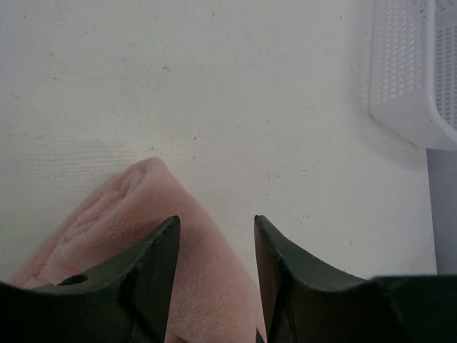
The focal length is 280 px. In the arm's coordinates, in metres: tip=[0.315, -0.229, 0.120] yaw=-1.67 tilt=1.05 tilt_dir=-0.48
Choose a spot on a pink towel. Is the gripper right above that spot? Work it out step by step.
Pink towel: pixel (203, 305)
Going straight down, the gripper lands at: (190, 216)
Gap right in the image ~ 0.012 m
Gap up in the image ~ -0.057 m
Image right, in the arm's axes = (cos(yaw), sin(yaw)) = (cos(-1.67), sin(-1.67)) = (-0.099, -0.995)
Image up, in the arm's axes = (-sin(yaw), cos(yaw)) = (0.995, -0.099)
Move = gap right * image right + gap up * image up = 0.012 * (-0.099, -0.995) + (-0.057) * (0.995, -0.099) = (-0.058, -0.006) m
Goal = tip + move = (0.315, -0.229) + (-0.058, -0.006) = (0.257, -0.235) m
Distance to move = sqrt((-0.058)**2 + (-0.006)**2) = 0.058 m
Lined up (within 0.02 m)? 0.058 >= 0.02, so no
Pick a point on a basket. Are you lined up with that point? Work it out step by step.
Basket: pixel (413, 87)
Going straight down, the gripper lands at: (190, 216)
Gap right in the image ~ 0.339 m
Gap up in the image ~ 0.167 m
Image right, in the arm's axes = (cos(yaw), sin(yaw)) = (cos(-1.67), sin(-1.67)) = (-0.099, -0.995)
Image up, in the arm's axes = (-sin(yaw), cos(yaw)) = (0.995, -0.099)
Move = gap right * image right + gap up * image up = 0.339 * (-0.099, -0.995) + 0.167 * (0.995, -0.099) = (0.133, -0.354) m
Goal = tip + move = (0.315, -0.229) + (0.133, -0.354) = (0.448, -0.583) m
Distance to move = sqrt(0.133**2 + (-0.354)**2) = 0.378 m
Lined up (within 0.02 m)? 0.378 >= 0.02, so no
